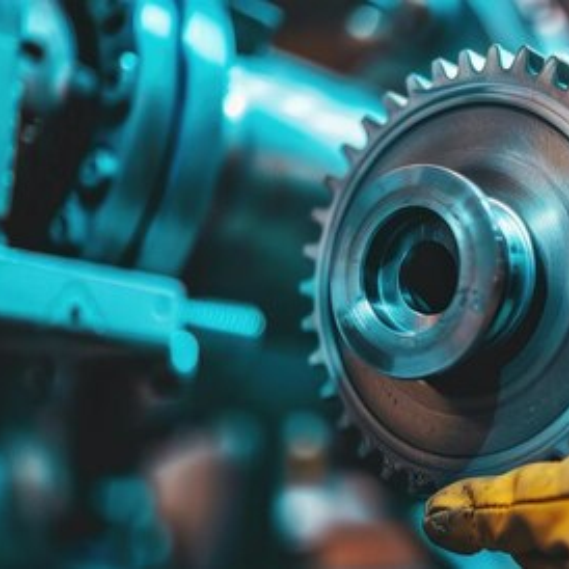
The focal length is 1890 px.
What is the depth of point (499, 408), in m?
1.055
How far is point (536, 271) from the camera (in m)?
1.046
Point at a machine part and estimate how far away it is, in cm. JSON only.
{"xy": [491, 271], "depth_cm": 99.7}
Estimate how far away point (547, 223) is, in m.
1.053
